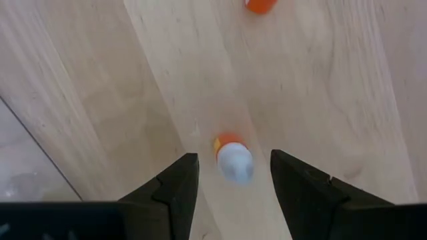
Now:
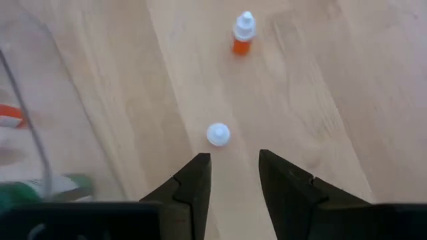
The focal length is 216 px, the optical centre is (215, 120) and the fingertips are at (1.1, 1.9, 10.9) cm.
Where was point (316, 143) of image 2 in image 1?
[360, 148]
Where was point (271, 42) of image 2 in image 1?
out of view
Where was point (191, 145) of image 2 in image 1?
[183, 148]
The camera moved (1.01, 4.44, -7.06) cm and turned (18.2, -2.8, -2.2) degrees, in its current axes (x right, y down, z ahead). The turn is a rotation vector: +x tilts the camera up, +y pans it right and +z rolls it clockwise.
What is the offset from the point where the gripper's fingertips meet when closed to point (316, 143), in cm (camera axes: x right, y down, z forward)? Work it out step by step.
Match in image 1: (360, 148)
Lens distortion: small
Corrected for the turn = (360, 148) rotated by (-18.2, 2.8, 2.2) degrees = (390, 233)
Shift in y = 233 − 143 = 90 px
Pixels from centre = 233 − 120 = 113 px
Depth = (focal length × move down − pixels from centre × move ahead) / shift = (216 × 4.44 − 113 × (-7.06)) / 90 = (959.04 − (-797.78)) / 90 = 1756.82 / 90 = 19.5 cm
Right of the camera = (x − centre x) × depth / focal length = (316 − 215) × 19.5 / 216 = 9.1 cm
Down from the camera = (y − centre y) × depth / focal length = (143 − 120) × 19.5 / 216 = 2.1 cm
Offset = (right, down, depth) − fingertips = (9.1, 2.1, 19.5) − (1.1, 1.9, 10.9) = (8.0, 0.2, 8.6) cm
Is that point where the fingertips would close? no
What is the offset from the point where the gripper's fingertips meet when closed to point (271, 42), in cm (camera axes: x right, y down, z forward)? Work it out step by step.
Match in image 1: out of view, so can't triangulate
Depth ≈ 21.2 cm
Right of the camera = (x − centre x) × depth / focal length = (271 − 215) × 21.2 / 216 = 5.5 cm
Down from the camera = (y − centre y) × depth / focal length = (42 − 120) × 21.2 / 216 = -7.7 cm
Offset = (right, down, depth) − fingertips = (5.5, -7.7, 21.2) − (1.1, 1.9, 10.9) = (4.4, -9.6, 10.3) cm
Is that point where the fingertips would close? no
